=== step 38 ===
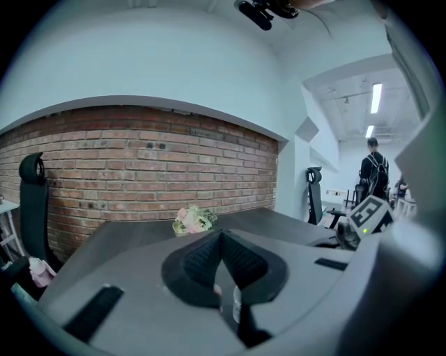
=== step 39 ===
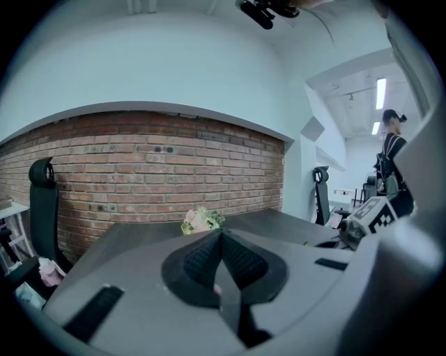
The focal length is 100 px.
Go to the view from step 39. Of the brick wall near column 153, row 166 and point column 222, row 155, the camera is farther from point column 222, row 155.
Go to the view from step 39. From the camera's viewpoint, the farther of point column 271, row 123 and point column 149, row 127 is point column 271, row 123.
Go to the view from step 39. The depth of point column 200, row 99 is fifty centimetres.
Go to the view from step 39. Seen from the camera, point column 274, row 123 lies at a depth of seventy-four centimetres.
